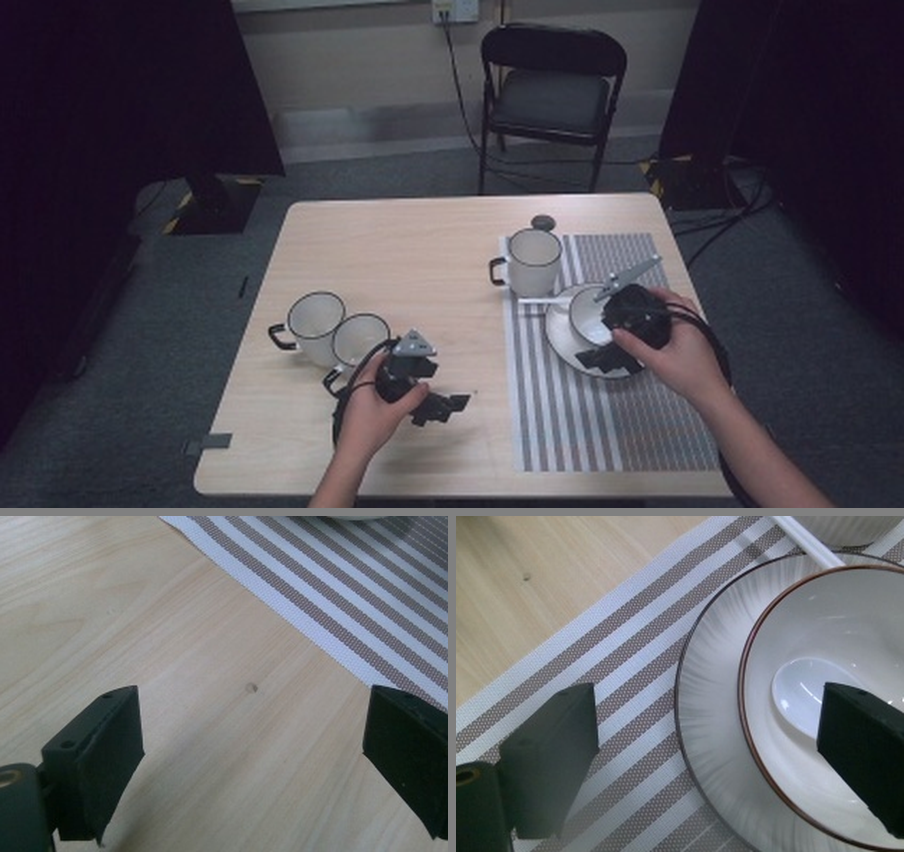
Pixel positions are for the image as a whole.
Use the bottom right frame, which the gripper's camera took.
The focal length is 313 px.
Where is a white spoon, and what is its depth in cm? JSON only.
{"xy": [799, 693], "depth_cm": 17.1}
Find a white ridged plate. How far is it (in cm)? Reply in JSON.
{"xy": [710, 718], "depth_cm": 18.8}
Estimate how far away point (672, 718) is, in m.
0.201
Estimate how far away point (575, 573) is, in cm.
22.8
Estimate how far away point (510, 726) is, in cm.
20.5
